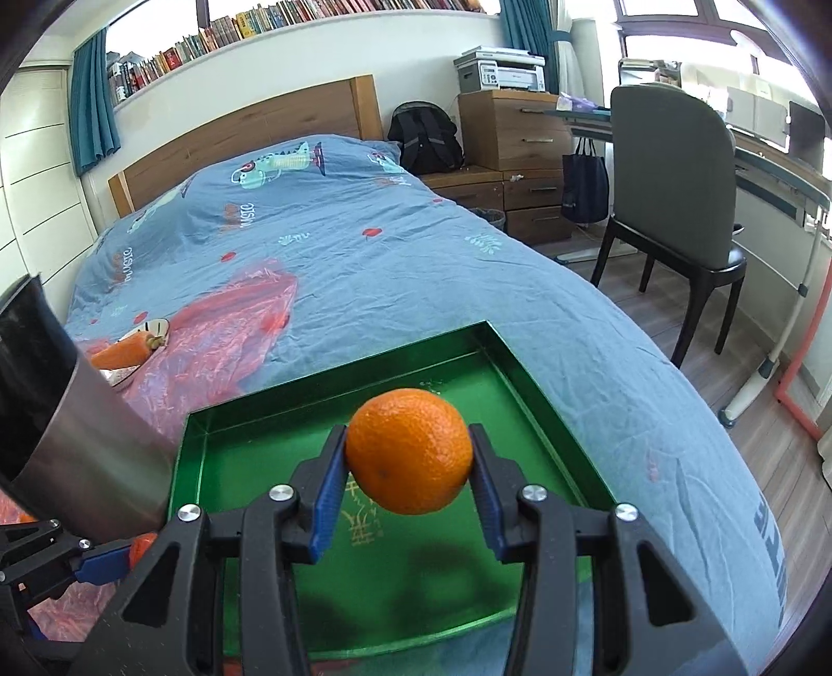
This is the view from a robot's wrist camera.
1. Jaw opening for the smoother orange located at [408, 442]? Answer in millimetres.
about 41 mm
2. Distance between the smoother orange located at [408, 442] and the green tray located at [397, 583] please
Answer in millimetres.
about 131 mm
